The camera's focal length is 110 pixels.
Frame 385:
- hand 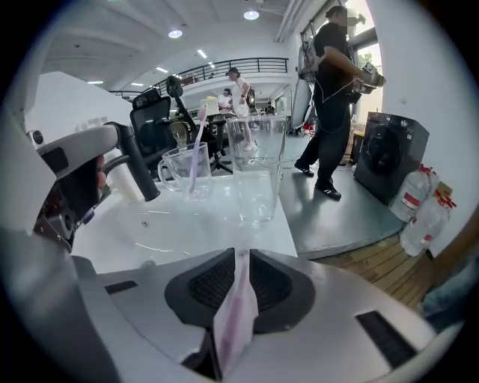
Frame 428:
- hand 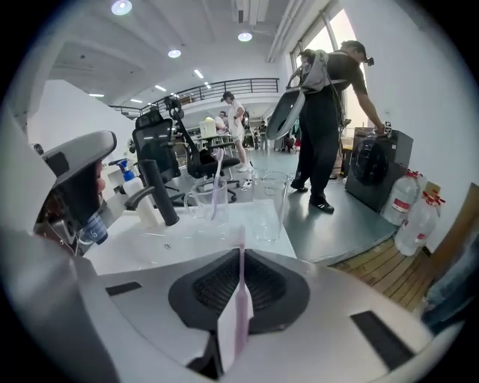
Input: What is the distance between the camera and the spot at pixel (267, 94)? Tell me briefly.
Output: Close to 4.658 m.
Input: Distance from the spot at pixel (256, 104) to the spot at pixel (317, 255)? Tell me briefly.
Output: Looks like 7.010 m.
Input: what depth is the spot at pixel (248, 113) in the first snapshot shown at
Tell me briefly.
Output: Around 1.950 m.
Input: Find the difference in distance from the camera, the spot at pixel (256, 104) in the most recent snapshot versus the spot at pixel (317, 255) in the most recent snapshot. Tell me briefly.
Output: Something like 4.600 m.
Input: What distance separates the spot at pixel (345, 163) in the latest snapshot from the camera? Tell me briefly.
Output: Maybe 1.653 m.
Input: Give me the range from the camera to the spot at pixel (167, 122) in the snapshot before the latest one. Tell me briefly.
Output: I'd estimate 0.716 m.
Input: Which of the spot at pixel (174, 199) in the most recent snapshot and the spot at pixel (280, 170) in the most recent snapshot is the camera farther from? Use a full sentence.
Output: The spot at pixel (280, 170) in the most recent snapshot is more distant.
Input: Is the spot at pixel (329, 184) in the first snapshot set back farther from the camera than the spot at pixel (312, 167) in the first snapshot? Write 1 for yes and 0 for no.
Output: 0
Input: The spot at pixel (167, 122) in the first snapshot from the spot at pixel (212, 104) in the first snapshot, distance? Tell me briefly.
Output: 1.111 m
